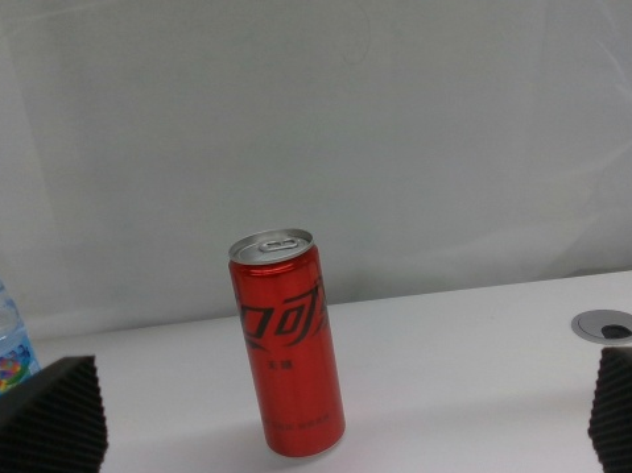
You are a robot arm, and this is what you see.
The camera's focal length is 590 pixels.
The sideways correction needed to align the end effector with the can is 0.03 m left.
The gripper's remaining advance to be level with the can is 0.22 m.
